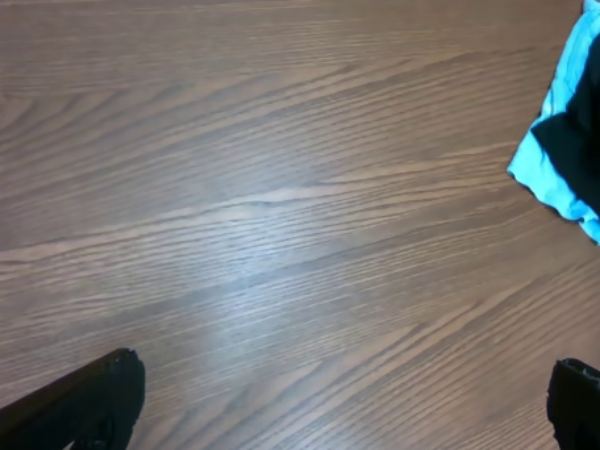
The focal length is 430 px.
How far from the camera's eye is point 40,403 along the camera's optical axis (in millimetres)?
72

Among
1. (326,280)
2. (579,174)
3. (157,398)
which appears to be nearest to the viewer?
(157,398)

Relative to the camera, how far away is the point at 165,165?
396 mm

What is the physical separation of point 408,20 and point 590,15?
0.297m

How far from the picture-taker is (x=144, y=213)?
38.3 centimetres

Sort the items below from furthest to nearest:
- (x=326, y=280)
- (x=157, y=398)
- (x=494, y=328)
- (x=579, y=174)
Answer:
(x=579, y=174) > (x=494, y=328) > (x=326, y=280) > (x=157, y=398)

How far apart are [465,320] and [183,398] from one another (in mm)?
278

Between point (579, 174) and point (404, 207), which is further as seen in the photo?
point (579, 174)

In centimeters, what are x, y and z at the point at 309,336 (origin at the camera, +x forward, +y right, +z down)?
(39.3, 1.0, 10.2)

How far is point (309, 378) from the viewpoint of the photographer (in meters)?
0.385

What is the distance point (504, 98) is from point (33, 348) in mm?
541

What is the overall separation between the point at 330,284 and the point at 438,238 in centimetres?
13.0

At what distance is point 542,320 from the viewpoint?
0.451 metres

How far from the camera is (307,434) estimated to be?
0.375 m

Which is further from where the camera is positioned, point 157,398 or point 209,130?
point 209,130

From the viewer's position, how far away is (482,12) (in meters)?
0.522

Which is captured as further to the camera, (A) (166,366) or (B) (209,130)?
(B) (209,130)

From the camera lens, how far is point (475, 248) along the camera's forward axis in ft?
1.477

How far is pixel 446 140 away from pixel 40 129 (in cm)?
39.2

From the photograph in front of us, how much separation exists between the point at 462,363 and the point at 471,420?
0.055 meters

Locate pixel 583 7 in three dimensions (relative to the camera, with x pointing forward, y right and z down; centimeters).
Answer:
(57.0, 41.0, -31.7)

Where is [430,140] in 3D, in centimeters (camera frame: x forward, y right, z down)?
(46.4, 14.7, -9.5)

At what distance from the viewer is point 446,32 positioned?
0.501 meters
